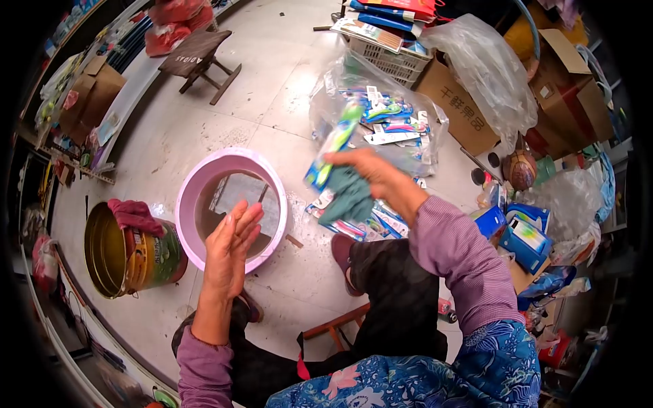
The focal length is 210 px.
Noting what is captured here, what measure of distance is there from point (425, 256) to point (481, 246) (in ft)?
0.29

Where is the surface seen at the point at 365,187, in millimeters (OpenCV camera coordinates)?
(65, -16, 322)

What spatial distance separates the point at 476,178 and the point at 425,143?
38.8cm

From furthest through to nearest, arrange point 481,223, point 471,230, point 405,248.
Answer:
point 481,223
point 405,248
point 471,230

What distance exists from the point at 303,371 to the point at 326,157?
15.56 inches

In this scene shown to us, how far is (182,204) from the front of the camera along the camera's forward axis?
569mm

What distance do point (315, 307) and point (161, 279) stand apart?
0.55 m

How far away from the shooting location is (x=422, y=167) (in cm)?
77.0

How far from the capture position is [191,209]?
602mm

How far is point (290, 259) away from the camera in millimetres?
718

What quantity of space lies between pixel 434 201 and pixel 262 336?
727 millimetres

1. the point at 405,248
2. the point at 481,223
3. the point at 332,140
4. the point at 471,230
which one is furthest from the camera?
the point at 481,223

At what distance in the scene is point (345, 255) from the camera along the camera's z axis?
0.67 metres

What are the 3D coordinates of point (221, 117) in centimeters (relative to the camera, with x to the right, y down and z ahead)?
(-47.0, -37.1, 83.0)

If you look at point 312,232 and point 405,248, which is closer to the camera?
point 405,248

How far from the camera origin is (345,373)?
0.776 ft

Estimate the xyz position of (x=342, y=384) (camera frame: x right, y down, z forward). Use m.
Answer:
(0.028, 0.269, 0.211)

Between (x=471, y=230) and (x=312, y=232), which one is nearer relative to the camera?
(x=471, y=230)

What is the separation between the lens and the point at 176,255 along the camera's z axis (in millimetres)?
588

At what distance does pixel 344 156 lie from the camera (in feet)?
1.07

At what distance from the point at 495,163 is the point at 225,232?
4.212ft

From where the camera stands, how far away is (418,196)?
29.2 cm
